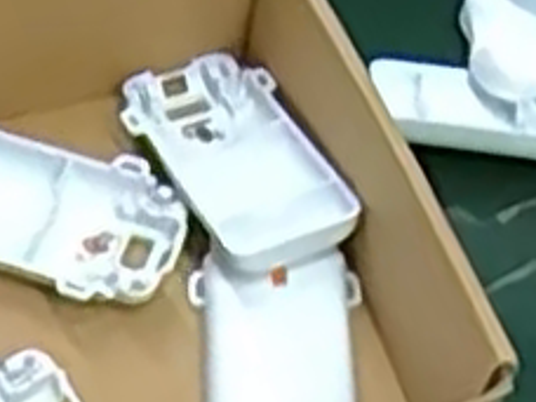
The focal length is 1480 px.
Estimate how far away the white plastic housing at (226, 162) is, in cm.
48.1
